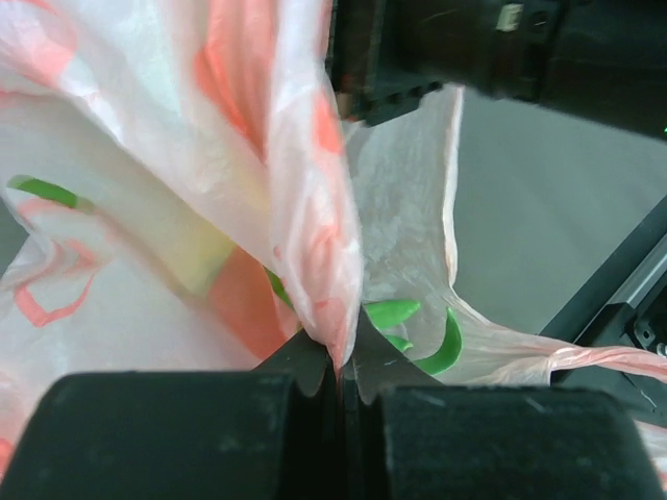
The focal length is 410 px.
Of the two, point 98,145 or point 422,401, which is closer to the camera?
point 422,401

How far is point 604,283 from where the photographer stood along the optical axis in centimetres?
36.2

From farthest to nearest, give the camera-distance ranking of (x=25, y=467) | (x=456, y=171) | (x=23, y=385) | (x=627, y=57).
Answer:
(x=456, y=171), (x=23, y=385), (x=627, y=57), (x=25, y=467)

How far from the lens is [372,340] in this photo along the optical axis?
0.099 m

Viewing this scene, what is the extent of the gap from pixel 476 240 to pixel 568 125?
0.531ft

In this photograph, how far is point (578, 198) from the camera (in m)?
0.366

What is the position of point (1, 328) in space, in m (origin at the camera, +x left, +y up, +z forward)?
(0.177, -0.041, 0.211)

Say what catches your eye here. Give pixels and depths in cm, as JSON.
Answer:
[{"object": "green-tipped fruit", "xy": [395, 314], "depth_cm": 27.3}]

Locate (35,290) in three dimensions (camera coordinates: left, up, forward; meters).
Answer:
(0.166, -0.022, 0.221)

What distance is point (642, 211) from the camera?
392 millimetres

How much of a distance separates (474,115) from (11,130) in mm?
321

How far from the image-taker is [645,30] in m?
0.109

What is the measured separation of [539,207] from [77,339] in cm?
35.1

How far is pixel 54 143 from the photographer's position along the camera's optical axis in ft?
0.755

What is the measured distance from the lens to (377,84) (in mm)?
156

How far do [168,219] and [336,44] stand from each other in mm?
149

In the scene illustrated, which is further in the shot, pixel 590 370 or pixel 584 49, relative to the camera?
pixel 590 370

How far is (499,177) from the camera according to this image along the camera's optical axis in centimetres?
33.9
